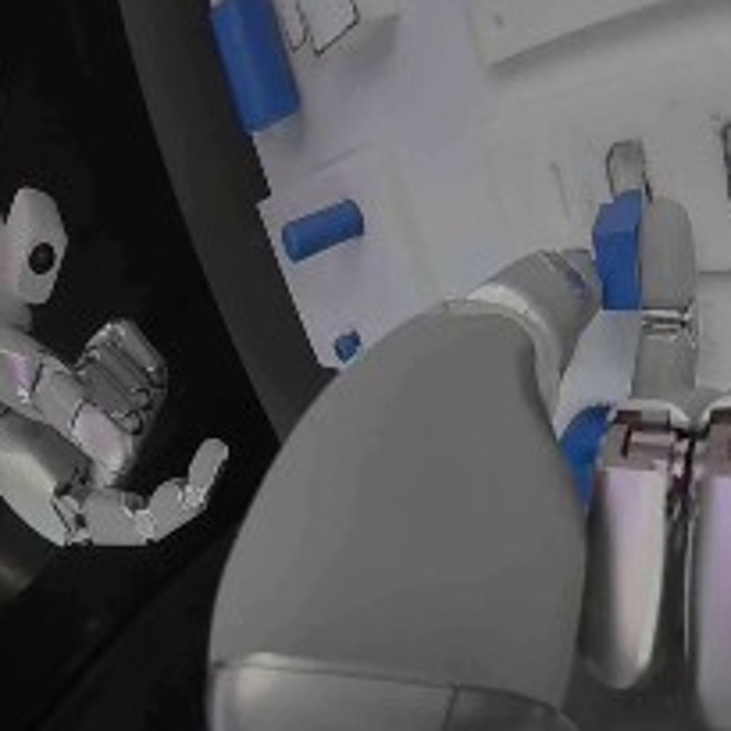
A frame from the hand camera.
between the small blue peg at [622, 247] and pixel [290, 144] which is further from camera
Pixel [290, 144].
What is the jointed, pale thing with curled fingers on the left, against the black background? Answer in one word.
Hand
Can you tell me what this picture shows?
A close-up view of a grey robotic hand holding a blue piece over a white surface with other blue pieces on it, while a second robotic hand is visible against a dark background on the left.
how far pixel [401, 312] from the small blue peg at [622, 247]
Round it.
15 cm.
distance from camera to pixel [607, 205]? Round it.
13 cm.
